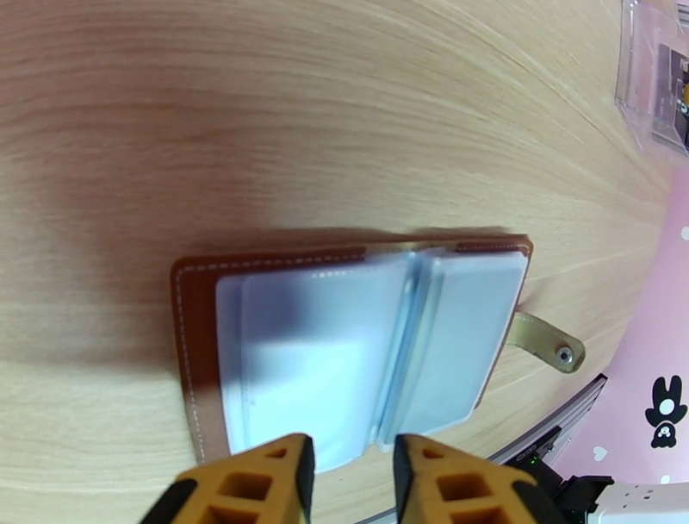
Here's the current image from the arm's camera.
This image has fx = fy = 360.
Relative to the camera, the card holder @ column 197, row 346 sits at a depth of 9cm.
Looking through the camera, the table @ column 258, row 103 is about 8cm away.
From where the picture was taken, the spot at pixel column 379, row 237 is about 12cm away.
Comparing the spot at pixel column 187, row 93 and the spot at pixel column 608, row 310, the more distant object is the spot at pixel column 608, row 310.
The range from the camera to the spot at pixel column 187, row 427 is 11cm.
The depth of the spot at pixel column 511, row 100 is 12cm.
Seen from the camera, the spot at pixel column 71, row 367 lies at a depth of 8cm.
